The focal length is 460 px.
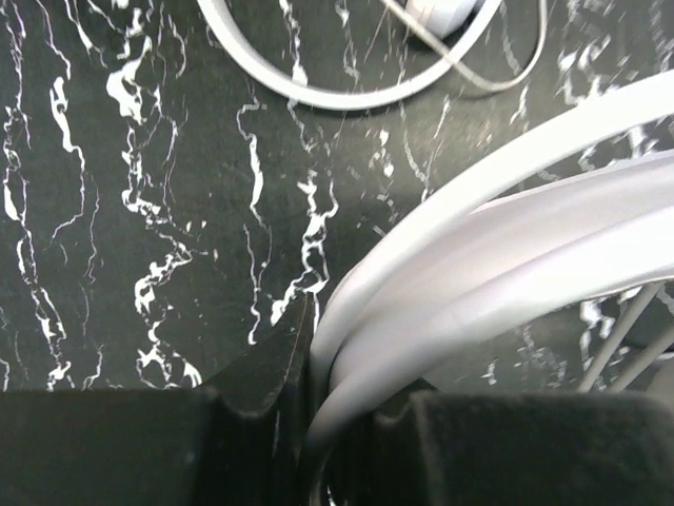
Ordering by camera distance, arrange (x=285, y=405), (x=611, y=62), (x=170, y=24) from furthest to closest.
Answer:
(x=170, y=24)
(x=611, y=62)
(x=285, y=405)

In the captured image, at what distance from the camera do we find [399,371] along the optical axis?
8.0cm

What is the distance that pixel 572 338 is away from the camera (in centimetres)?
31.9

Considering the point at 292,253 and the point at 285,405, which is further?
the point at 292,253

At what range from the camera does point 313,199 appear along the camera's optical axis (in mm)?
323

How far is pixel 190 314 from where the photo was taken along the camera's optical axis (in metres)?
0.35

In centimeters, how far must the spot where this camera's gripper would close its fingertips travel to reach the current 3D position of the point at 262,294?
19.6

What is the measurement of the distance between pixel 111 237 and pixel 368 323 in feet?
1.00

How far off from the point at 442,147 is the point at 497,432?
0.964ft

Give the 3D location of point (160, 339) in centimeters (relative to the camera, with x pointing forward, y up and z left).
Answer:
(35.3, -6.8, 13.8)

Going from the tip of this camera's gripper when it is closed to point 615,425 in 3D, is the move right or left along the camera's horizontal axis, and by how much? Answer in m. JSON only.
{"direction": "right", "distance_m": 0.024}

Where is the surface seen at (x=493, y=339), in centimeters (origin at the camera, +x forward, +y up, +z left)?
(32.5, -6.2, -11.2)

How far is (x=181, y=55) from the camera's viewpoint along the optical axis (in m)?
0.32

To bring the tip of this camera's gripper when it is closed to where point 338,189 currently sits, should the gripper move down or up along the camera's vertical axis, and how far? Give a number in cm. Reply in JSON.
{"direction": "up", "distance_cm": 6.4}

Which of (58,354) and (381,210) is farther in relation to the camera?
(58,354)

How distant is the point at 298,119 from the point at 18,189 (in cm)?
22.5

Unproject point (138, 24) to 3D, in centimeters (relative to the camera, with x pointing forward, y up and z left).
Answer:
(31.5, 15.9, 13.9)

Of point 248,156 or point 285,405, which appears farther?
point 248,156

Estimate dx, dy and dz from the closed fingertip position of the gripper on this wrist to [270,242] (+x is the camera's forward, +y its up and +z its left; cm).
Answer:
(18.2, 2.6, 4.5)

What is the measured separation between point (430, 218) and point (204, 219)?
26.8cm

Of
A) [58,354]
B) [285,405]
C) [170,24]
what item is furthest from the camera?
[58,354]

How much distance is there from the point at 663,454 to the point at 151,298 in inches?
14.10

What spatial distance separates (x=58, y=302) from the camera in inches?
14.06

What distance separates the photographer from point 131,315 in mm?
352

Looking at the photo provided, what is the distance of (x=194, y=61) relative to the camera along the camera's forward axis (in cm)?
31.5

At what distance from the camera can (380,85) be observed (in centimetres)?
30.5

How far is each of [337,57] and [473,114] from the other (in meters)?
0.10
